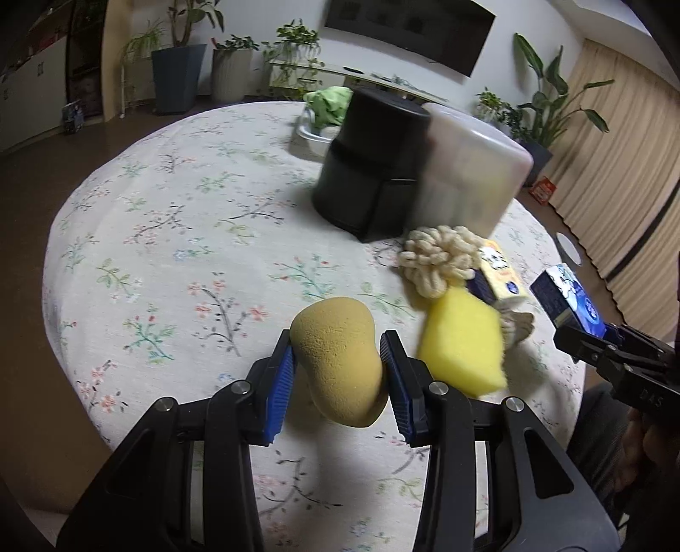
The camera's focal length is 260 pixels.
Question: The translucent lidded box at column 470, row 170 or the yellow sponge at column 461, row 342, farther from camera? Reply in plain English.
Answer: The translucent lidded box is the more distant one.

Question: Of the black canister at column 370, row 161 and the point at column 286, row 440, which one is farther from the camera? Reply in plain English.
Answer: The black canister at column 370, row 161, it's more distant.

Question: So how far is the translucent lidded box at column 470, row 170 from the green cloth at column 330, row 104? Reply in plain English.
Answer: They're about 0.208 m apart.

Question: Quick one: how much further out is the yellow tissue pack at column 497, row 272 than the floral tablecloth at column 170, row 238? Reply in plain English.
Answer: Approximately 0.034 m.

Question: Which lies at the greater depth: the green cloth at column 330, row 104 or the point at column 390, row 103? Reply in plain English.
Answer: The more distant is the green cloth at column 330, row 104.

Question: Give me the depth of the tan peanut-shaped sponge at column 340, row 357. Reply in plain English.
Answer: It's roughly 0.095 m from the lens.

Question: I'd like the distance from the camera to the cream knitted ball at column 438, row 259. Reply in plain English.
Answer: 0.179 m or so.

